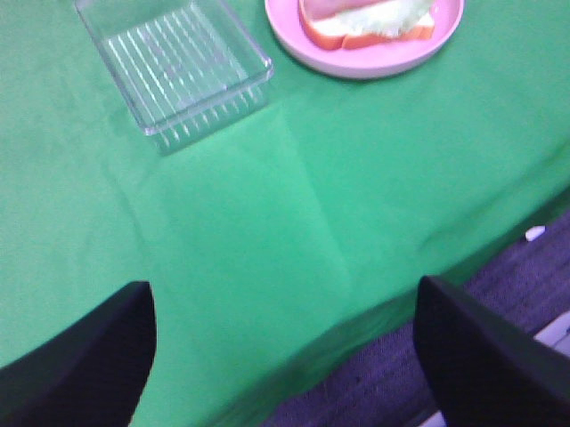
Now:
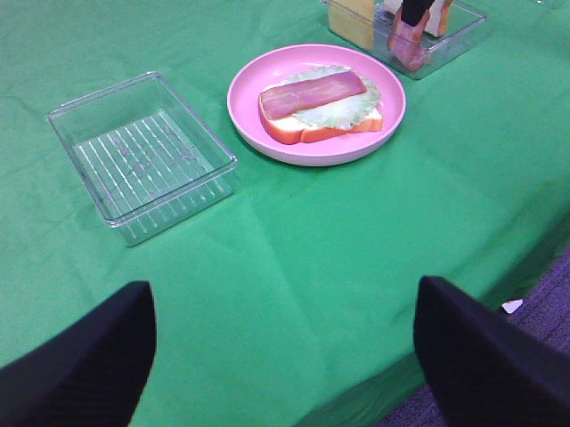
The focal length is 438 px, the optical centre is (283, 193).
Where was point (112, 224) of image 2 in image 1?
[146, 131]
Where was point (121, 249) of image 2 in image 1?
[155, 157]
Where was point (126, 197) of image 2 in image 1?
[159, 102]
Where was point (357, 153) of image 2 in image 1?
[403, 66]
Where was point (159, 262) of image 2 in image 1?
[193, 173]
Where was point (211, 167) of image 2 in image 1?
[245, 74]
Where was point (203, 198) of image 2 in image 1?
[237, 108]
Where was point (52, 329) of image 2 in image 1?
[94, 231]
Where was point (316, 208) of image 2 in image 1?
[353, 126]
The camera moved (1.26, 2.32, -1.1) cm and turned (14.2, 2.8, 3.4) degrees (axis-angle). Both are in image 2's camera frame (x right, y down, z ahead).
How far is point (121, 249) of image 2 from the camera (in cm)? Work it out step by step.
Same point in image 1: (155, 157)
Lens distortion: small
Without the rotation = (155, 157) rotated by (-14.2, -2.8, -3.4) degrees = (131, 275)
Shift in y = 275 - 249 = 26 px
Pixels from centre = 275 - 193 = 82 px
Depth = (focal length · move down - pixels from centre · move ahead) / shift = (438 · 2.32 - 82 · (-1.1)) / 26 = (1016.16 - (-90.2)) / 26 = 1106.36 / 26 = 42.6 cm
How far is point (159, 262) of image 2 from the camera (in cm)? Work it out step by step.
Same point in image 1: (193, 173)
Lens distortion: small
Without the rotation = (193, 173) rotated by (-14.2, -2.8, -3.4) degrees = (170, 289)
Shift in y = 289 - 262 = 27 px
Pixels from centre = 289 - 193 = 96 px
Depth = (focal length · move down - pixels from centre · move ahead) / shift = (438 · 2.32 - 96 · (-1.1)) / 27 = (1016.16 - (-105.6)) / 27 = 1121.76 / 27 = 41.5 cm
